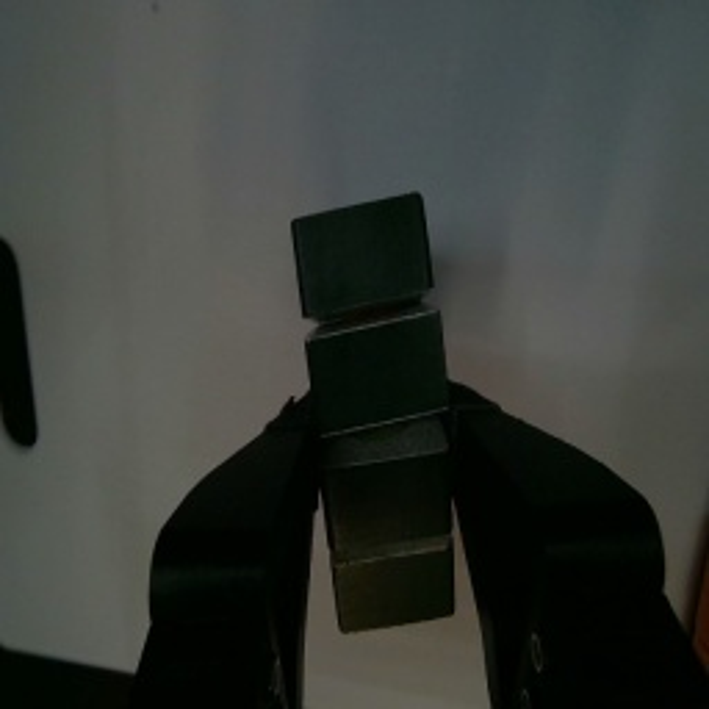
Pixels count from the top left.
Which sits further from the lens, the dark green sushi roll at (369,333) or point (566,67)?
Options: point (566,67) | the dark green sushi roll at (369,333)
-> point (566,67)
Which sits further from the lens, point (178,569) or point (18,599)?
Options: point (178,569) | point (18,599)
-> point (18,599)
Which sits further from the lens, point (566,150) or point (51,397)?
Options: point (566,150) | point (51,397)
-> point (51,397)
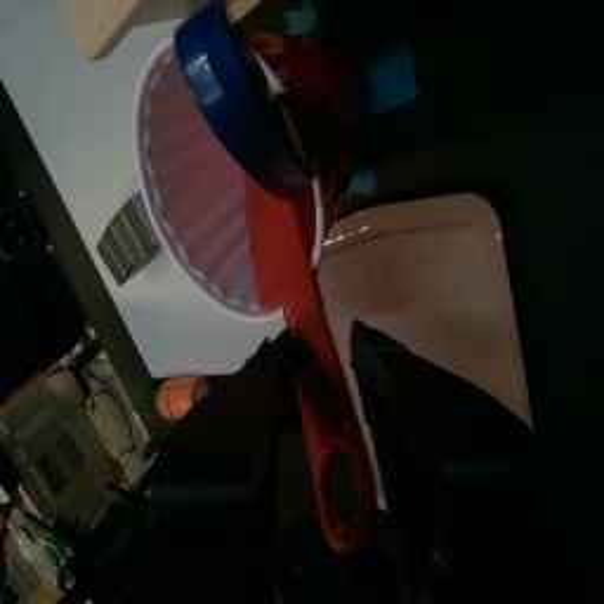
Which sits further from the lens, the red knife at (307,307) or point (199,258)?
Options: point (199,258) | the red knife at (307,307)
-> point (199,258)
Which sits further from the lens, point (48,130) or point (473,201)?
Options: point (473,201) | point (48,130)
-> point (48,130)
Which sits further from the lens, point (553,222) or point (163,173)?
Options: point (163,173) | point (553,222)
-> point (553,222)
